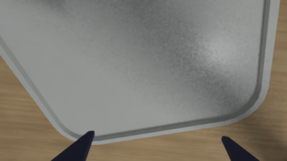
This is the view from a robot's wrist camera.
Operator: Give me the range from the camera to the tray at pixel column 140, row 62.
Robot: Around 7.7 in.
Operator: What's the as-the-crow-flies distance from the tray at pixel column 140, row 62 to pixel column 14, row 8?
Robot: Around 5.2 in.
Operator: Can you tell me which is farther away, pixel column 14, row 8 or pixel column 255, row 79?
Robot: Pixel column 255, row 79.
Operator: How far away does pixel column 219, row 60 sit from the point where this was shot?
Robot: Around 7.5 in.
Operator: What's the distance from my viewpoint to pixel column 254, row 87?
Robot: Around 8.2 in.
Operator: How distant is pixel column 254, row 87 from pixel column 255, row 79?
Robot: Around 0.4 in.
Operator: How far would I have to move to get from pixel column 39, row 9 to pixel column 51, row 20 in a straight line?
Robot: Around 0.5 in.
Operator: Please report the distance between the lens and pixel column 51, row 20.
Robot: Around 6.8 in.
